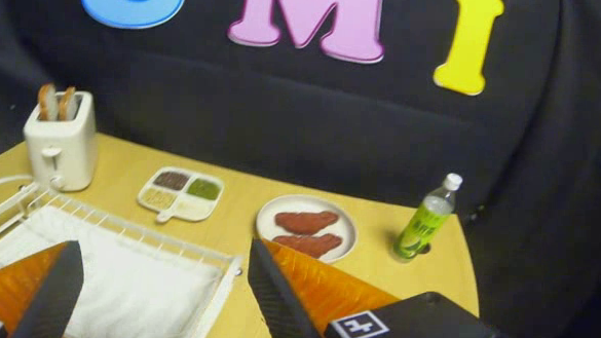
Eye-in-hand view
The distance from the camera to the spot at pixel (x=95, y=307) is 37.4 centimeters.
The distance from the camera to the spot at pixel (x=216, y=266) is 52.0 centimeters.
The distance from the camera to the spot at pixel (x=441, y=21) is 67.8 centimeters.
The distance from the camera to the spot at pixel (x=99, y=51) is 68.0 centimeters.
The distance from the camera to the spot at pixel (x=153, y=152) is 77.3 centimeters.
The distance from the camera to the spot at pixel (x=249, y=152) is 85.2 centimeters.
